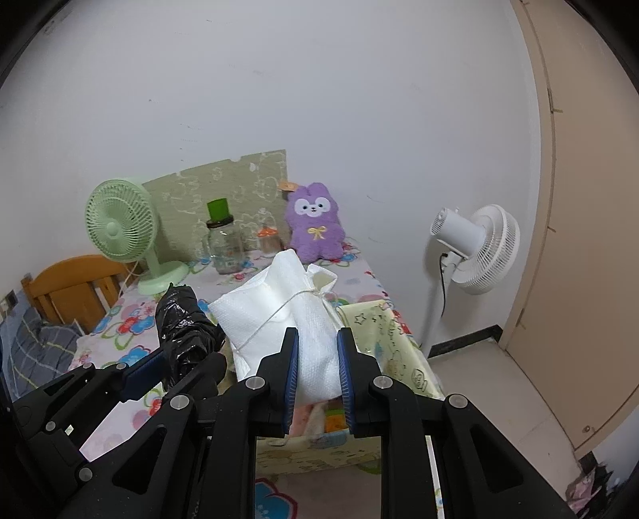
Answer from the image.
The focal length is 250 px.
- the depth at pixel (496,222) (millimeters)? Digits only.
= 549
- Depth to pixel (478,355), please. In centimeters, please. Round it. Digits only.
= 109
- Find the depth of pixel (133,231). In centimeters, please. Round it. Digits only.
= 44
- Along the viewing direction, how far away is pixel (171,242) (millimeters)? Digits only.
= 686
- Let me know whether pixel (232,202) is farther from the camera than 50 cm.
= Yes.
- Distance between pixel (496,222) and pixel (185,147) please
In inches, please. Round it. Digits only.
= 36
